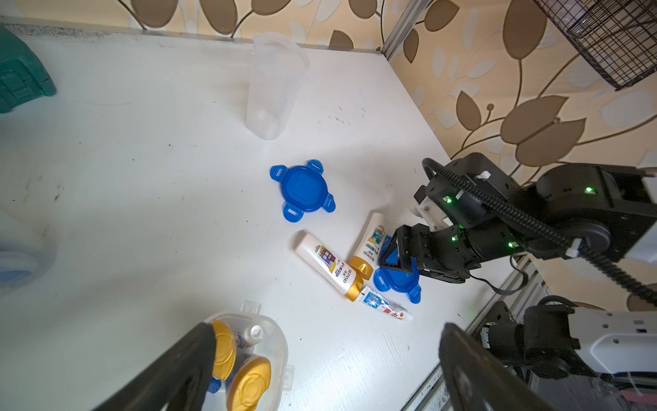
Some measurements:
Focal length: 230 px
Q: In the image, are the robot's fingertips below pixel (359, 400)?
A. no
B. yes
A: A
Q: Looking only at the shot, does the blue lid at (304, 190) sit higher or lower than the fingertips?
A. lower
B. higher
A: B
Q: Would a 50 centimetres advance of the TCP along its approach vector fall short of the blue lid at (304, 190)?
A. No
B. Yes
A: A
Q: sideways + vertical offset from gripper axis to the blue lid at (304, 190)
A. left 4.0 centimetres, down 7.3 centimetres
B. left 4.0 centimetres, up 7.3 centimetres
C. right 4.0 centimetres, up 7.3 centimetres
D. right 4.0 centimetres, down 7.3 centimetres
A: A
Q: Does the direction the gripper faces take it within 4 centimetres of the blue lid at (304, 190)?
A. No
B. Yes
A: A
